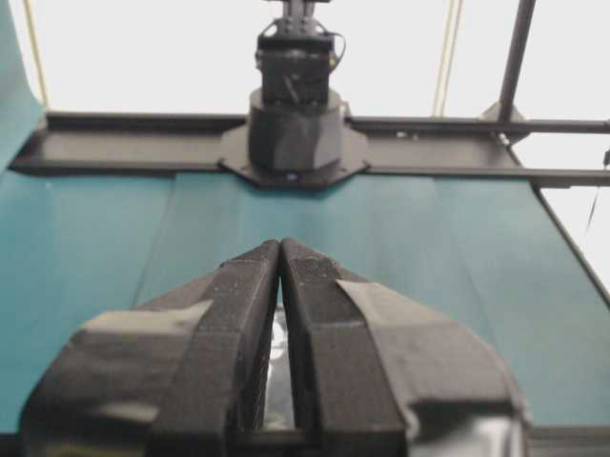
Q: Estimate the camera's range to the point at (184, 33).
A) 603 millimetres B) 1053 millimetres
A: B
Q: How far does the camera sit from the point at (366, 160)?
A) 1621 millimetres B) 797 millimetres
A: B
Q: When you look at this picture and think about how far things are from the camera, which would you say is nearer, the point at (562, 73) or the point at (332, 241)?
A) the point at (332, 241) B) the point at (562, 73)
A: A
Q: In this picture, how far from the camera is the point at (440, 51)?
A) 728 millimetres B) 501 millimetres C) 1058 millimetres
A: C
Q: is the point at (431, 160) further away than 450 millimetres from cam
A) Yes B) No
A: A
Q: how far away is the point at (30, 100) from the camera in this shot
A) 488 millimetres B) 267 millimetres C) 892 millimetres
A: C
